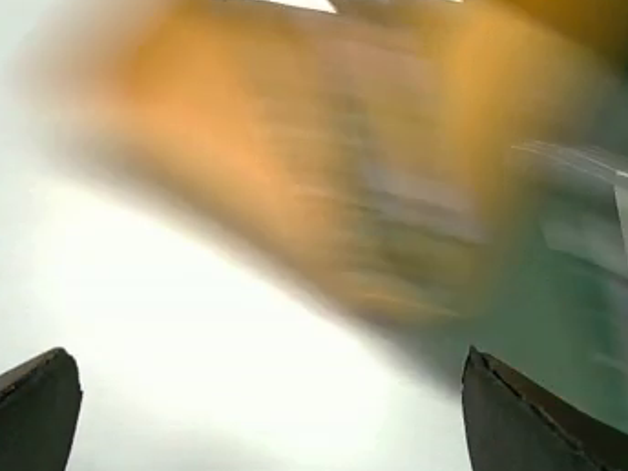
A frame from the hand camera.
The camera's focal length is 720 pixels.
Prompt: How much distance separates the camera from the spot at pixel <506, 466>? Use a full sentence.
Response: The distance from the camera to the spot at pixel <506, 466> comes out to 118 mm.

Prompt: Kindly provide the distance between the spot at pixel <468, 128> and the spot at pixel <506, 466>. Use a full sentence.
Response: The distance of the spot at pixel <468, 128> from the spot at pixel <506, 466> is about 281 mm.

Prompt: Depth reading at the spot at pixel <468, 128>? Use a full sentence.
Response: In camera coordinates, the spot at pixel <468, 128> has a depth of 379 mm.

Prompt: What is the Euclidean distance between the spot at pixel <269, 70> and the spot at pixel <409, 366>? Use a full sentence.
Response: The vector from the spot at pixel <269, 70> to the spot at pixel <409, 366> has a length of 164 mm.

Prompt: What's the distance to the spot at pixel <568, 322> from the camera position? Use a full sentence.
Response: The distance from the camera to the spot at pixel <568, 322> is 361 mm.

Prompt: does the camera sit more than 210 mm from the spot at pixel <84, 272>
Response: yes

